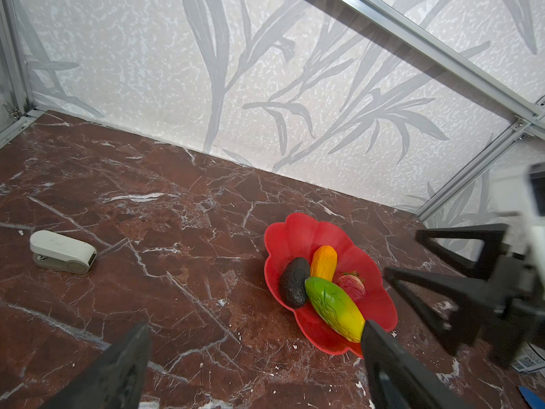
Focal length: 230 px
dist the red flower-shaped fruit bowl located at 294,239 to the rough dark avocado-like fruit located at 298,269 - 0.091 metres.
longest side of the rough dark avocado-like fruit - 0.078 metres.
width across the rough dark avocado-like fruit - 0.039 metres.
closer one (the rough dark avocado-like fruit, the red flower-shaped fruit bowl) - The rough dark avocado-like fruit.
